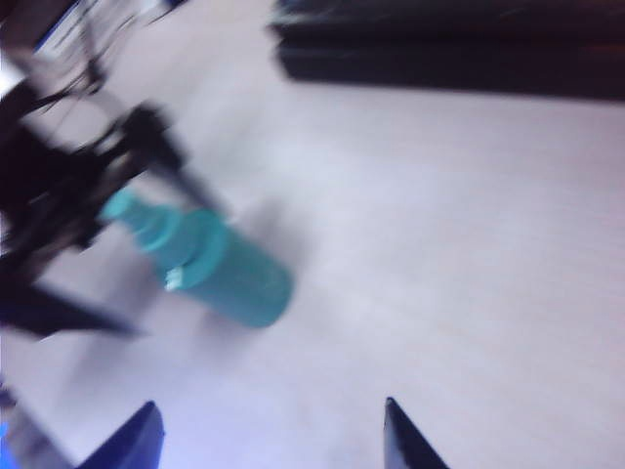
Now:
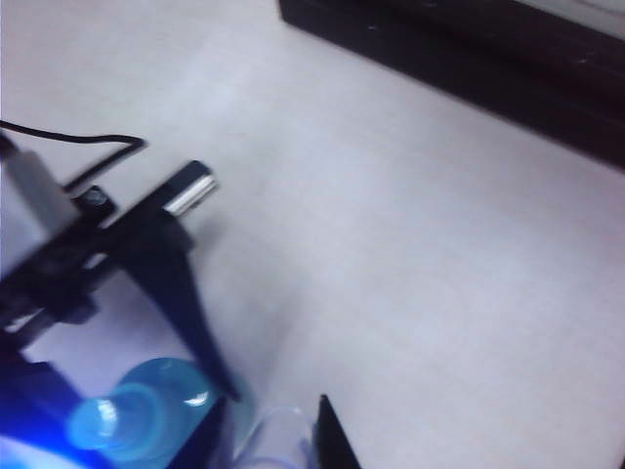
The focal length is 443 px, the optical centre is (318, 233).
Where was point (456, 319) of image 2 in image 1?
[461, 285]
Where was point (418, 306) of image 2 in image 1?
[422, 281]
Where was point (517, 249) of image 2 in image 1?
[513, 208]
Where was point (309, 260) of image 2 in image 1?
[319, 261]
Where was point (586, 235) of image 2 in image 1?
[583, 179]
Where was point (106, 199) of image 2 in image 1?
moved
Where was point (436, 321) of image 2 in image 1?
[441, 292]
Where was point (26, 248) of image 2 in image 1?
moved
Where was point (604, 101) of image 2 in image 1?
[558, 51]
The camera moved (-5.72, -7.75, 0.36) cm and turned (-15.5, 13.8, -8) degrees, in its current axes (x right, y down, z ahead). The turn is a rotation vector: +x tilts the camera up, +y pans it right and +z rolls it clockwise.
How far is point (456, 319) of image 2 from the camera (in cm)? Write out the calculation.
Match in image 1: (461, 285)
Lens distortion: small
Without the rotation = (461, 285) rotated by (15.5, -13.8, 8) degrees = (350, 176)
Shift in y = 176 − 319 = -143 px
Pixels from centre = 176 − 233 = -57 px
Depth = (focal length × move down − pixels from centre × move ahead) / shift = (443 × (-7.75) − (-57) × 0.36) / (-143) = (-3433.25 − (-20.52)) / (-143) = -3412.73 / (-143) = 23.9 cm
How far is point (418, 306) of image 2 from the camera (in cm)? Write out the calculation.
Match in image 1: (422, 281)
Lens distortion: small
Without the rotation = (422, 281) rotated by (15.5, -13.8, 8) degrees = (314, 167)
Shift in y = 167 − 306 = -139 px
Pixels from centre = 167 − 233 = -66 px
Depth = (focal length × move down − pixels from centre × move ahead) / shift = (443 × (-7.75) − (-66) × 0.36) / (-139) = (-3433.25 − (-23.76)) / (-139) = -3409.49 / (-139) = 24.5 cm
